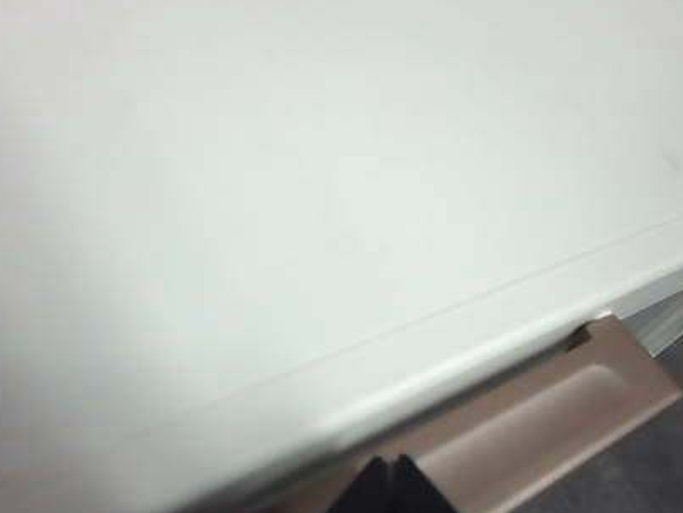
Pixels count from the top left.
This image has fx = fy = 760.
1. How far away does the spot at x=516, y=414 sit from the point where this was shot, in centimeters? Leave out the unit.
16.5
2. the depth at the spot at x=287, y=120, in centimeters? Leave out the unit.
17.9
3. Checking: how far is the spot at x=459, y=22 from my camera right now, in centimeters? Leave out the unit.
23.2
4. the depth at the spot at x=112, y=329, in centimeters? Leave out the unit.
13.2
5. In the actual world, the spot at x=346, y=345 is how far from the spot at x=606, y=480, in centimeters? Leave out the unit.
31.1
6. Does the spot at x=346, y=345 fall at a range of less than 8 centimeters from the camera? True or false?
false
